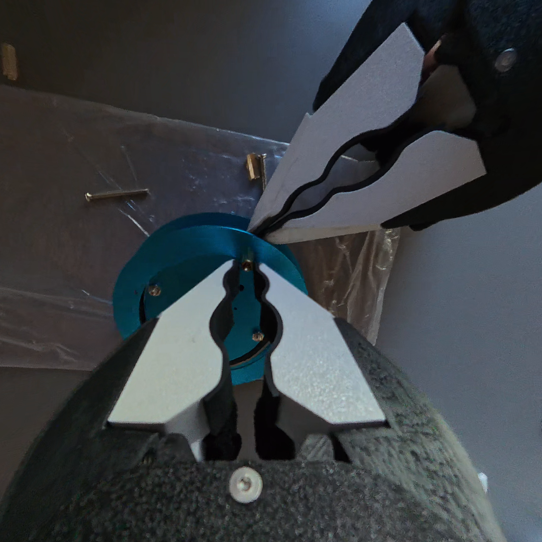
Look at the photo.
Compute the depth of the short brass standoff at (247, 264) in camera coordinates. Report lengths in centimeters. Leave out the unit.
14.7

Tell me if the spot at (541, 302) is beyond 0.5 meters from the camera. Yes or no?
No

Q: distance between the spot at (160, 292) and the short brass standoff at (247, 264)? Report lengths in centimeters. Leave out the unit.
5.4

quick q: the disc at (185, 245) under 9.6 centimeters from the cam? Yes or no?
No

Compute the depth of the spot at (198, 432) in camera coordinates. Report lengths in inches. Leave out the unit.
2.6

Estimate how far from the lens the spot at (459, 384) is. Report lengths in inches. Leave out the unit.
10.3

